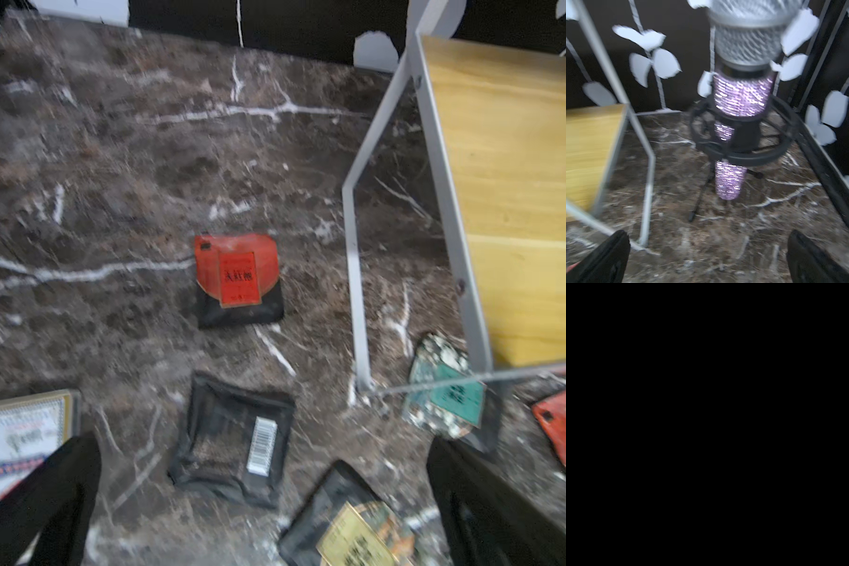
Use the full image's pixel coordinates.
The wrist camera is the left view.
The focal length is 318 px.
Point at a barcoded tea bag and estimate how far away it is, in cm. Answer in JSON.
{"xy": [237, 441], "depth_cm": 25.1}
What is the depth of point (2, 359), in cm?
25.6
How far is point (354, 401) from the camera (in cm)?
27.8
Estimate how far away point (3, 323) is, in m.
0.265
